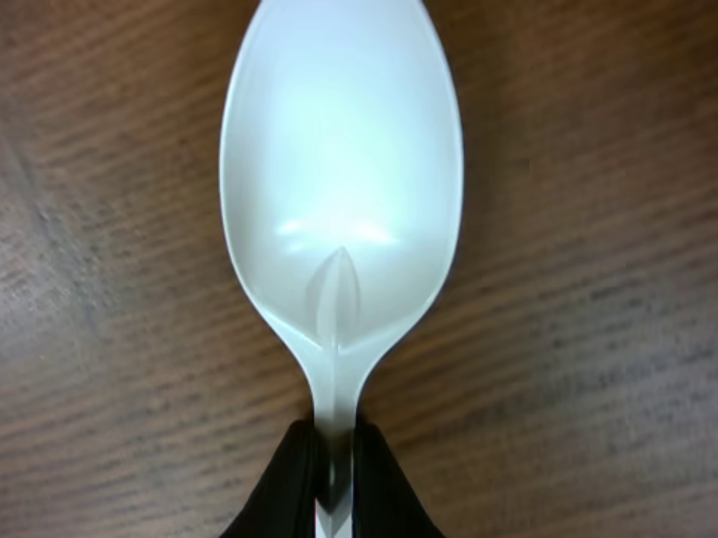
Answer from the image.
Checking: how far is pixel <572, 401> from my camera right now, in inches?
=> 3.9 in.
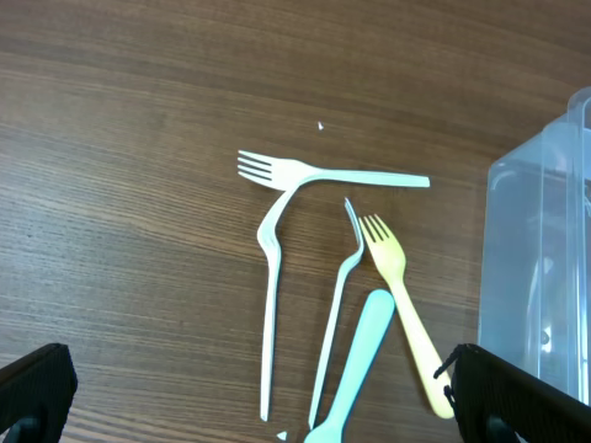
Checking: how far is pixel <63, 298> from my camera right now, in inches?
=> 10.5 in.
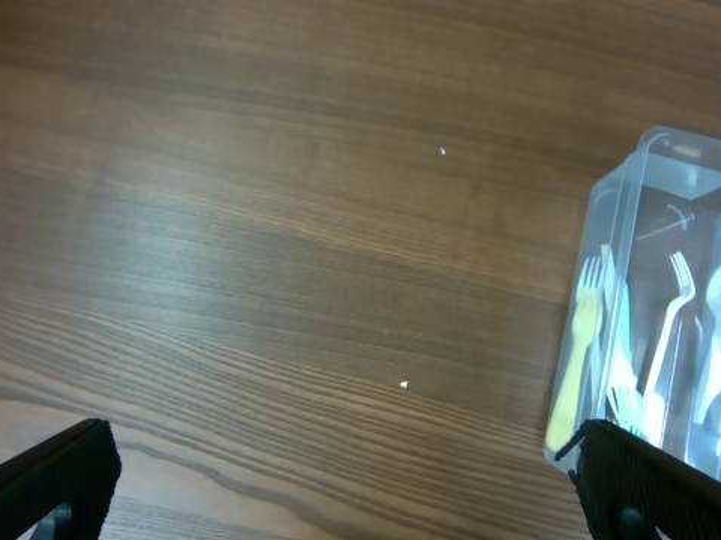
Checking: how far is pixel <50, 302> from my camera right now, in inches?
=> 18.1 in.
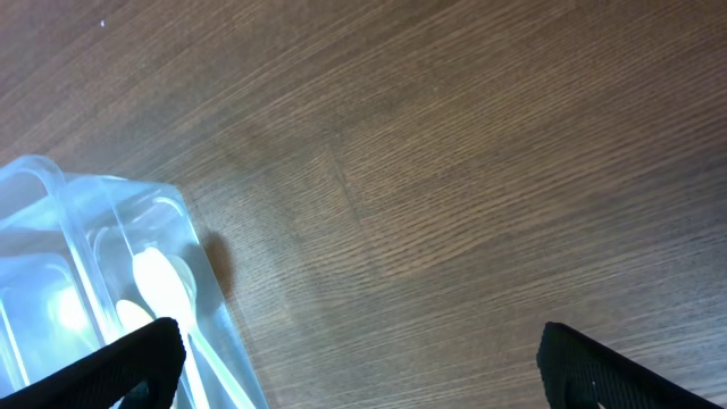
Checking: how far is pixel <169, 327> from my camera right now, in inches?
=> 3.5 in.
